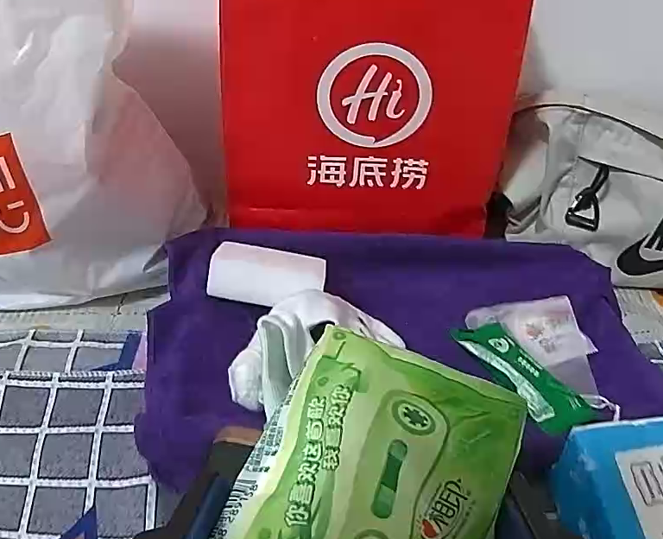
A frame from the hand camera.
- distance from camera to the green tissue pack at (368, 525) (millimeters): 90
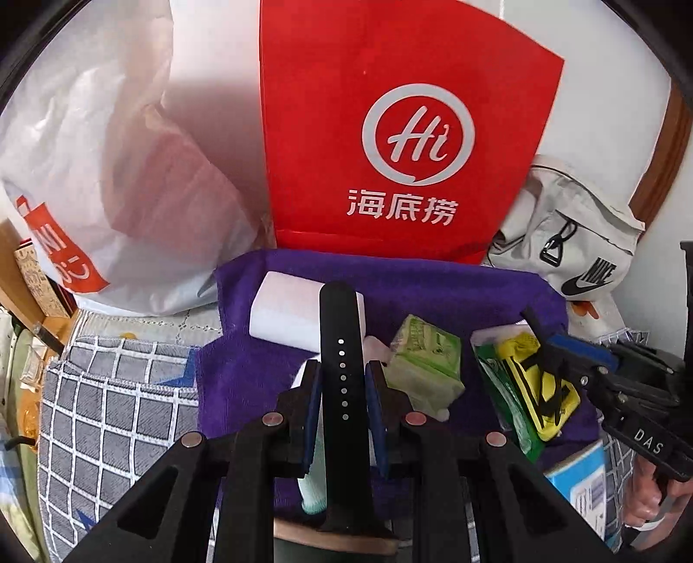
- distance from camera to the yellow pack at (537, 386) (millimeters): 187
